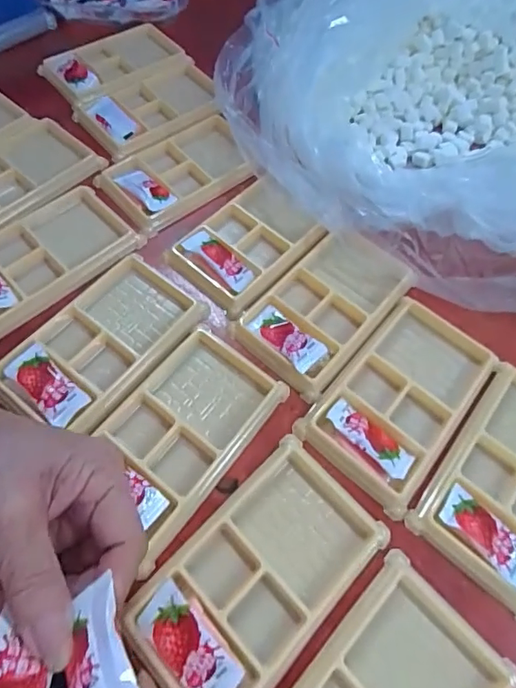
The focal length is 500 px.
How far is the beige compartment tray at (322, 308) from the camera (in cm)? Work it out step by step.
Endpoints: (373, 245), (269, 369)
Physical size ~ 11.7 cm
Size in the image = sqrt((373 - 269)**2 + (369 - 245)**2) = 162 px
Distance = focal length * physical size / size in the image = 500 * 11.7 / 162 = 36.1 cm
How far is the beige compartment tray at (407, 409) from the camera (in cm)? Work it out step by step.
Endpoints: (467, 335), (346, 476)
Physical size ~ 12.2 cm
Size in the image = sqrt((467 - 346)**2 + (476 - 335)**2) = 186 px
Distance = focal length * physical size / size in the image = 500 * 12.2 / 186 = 32.8 cm
